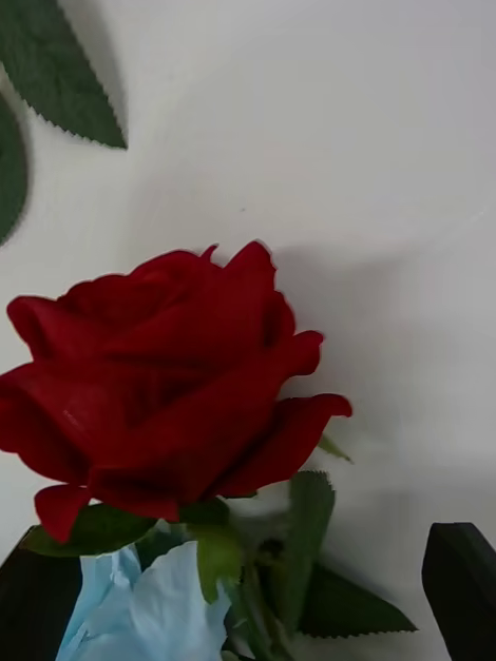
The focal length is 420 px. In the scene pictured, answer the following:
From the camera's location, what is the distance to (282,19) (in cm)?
9.9

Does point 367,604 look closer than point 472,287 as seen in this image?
No

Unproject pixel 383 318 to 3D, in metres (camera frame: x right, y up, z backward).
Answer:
(0.037, 0.003, -0.114)

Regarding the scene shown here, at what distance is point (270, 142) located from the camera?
0.110 meters

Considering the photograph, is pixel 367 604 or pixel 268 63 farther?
pixel 367 604

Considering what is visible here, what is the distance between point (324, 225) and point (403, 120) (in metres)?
0.030

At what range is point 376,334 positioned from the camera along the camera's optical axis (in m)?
0.116

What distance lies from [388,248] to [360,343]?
0.091ft

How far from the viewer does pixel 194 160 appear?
12.0 cm

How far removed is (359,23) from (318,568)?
16.5cm

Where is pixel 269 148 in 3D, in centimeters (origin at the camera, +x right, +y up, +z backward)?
(0.6, 4.9, -11.1)

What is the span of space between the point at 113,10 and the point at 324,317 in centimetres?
10.5

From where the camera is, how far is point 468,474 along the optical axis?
0.120 meters

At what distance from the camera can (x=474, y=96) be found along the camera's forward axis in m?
0.090

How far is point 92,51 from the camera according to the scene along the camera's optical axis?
0.120 metres

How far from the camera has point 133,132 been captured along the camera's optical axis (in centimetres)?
12.4

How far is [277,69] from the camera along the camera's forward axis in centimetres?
10.3

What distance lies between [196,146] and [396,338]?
78mm

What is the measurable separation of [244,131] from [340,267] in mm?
45

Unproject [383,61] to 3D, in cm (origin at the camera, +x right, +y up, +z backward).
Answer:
(3.1, 6.2, -9.4)
